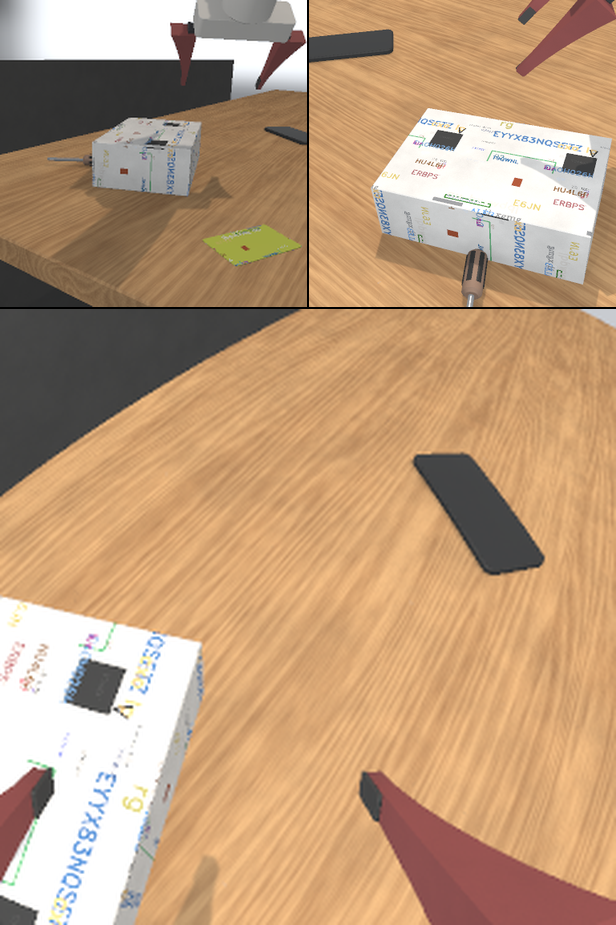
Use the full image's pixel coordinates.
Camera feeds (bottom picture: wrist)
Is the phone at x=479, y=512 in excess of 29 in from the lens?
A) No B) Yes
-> A) No
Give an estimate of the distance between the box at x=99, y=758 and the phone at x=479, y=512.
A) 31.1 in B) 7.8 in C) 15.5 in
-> C) 15.5 in
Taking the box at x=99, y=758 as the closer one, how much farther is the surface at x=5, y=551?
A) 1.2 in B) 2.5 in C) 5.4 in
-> C) 5.4 in
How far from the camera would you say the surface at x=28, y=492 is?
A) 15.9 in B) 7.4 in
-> A) 15.9 in
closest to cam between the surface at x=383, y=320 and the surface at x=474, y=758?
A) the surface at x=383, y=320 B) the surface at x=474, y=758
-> B) the surface at x=474, y=758
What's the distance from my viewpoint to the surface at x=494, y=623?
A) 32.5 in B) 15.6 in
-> B) 15.6 in
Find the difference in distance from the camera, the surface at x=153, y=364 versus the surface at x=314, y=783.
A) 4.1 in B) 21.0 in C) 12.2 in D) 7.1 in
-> B) 21.0 in
